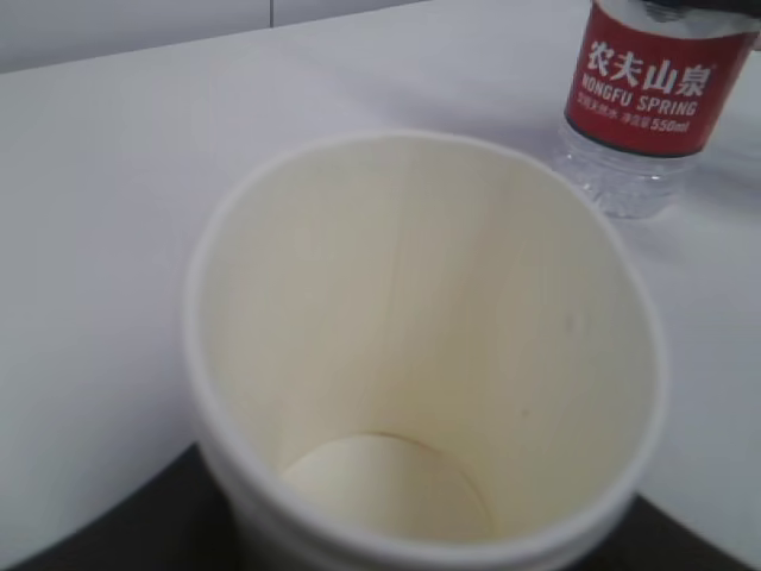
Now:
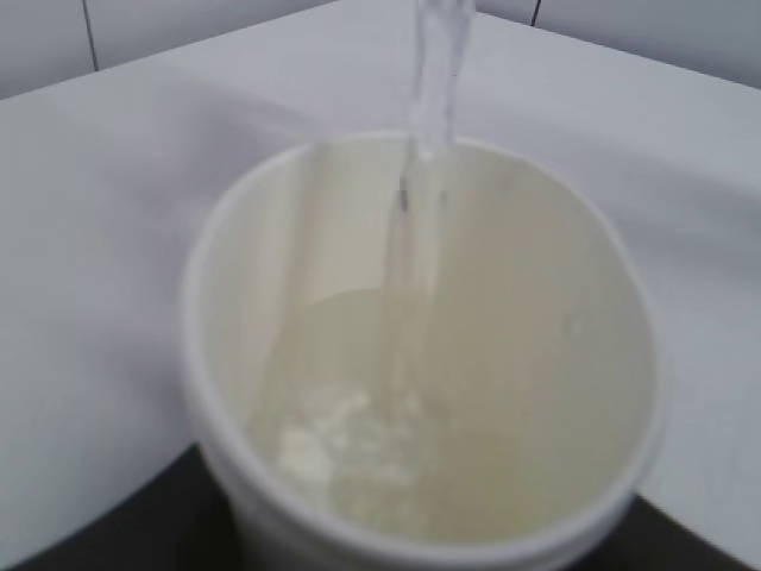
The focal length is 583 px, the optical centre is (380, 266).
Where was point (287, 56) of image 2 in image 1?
[433, 29]
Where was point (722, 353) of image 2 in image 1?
out of view
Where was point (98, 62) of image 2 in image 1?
[273, 23]
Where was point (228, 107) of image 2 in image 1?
[382, 62]
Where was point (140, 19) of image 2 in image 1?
out of view
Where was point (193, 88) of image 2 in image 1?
[351, 46]
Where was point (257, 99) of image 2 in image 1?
[407, 59]
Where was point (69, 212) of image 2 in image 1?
[254, 122]
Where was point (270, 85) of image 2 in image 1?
[418, 49]
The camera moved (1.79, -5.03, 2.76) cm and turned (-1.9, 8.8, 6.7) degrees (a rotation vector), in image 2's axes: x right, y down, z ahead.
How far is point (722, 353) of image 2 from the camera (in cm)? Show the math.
In image 1: out of view, so can't triangulate
Depth ≈ 24.1 cm
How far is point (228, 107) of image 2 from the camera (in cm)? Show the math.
In image 1: (382, 62)
Lens distortion: small
Corrected for the turn = (382, 62) rotated by (1.9, -8.8, -6.7) degrees = (266, 43)
Shift in y = 43 - 107 = -64 px
Pixels from centre = 43 - 266 = -223 px
Depth = (focal length · move down - pixels from centre · move ahead) / shift = (583 · (-5.03) - (-223) · 2.76) / (-64) = (-2932.49 - (-615.48)) / (-64) = -2317.01 / (-64) = 36.2 cm
